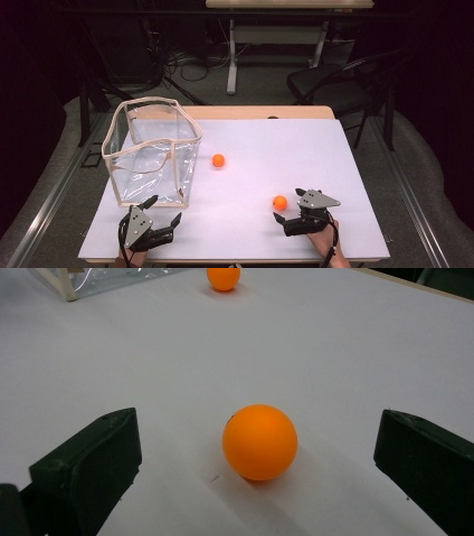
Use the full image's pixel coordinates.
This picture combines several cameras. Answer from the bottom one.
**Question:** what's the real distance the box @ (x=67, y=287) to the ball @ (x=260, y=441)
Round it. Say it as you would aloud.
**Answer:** Eleven inches.

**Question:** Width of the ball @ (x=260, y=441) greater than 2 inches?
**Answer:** No.

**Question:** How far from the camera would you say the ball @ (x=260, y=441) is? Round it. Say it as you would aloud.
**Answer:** Four inches.

